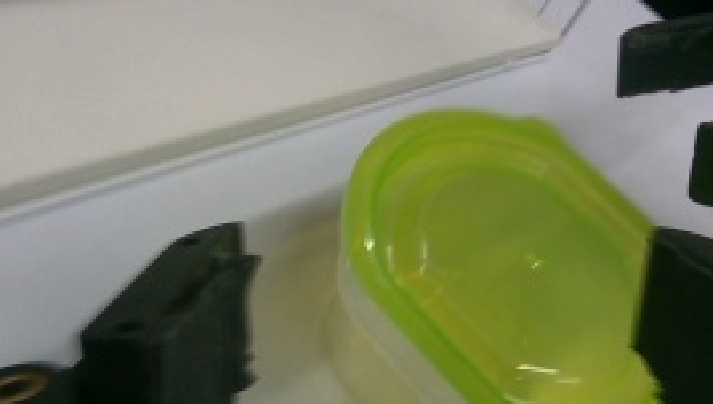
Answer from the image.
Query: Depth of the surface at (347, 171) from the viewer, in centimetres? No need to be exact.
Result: 24cm
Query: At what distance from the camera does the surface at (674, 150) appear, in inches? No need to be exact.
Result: 14in
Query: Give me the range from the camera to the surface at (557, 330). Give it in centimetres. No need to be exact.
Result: 14cm
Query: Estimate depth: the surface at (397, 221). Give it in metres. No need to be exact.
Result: 0.14m
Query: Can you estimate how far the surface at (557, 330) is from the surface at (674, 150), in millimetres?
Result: 269mm
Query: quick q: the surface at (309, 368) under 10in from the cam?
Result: Yes
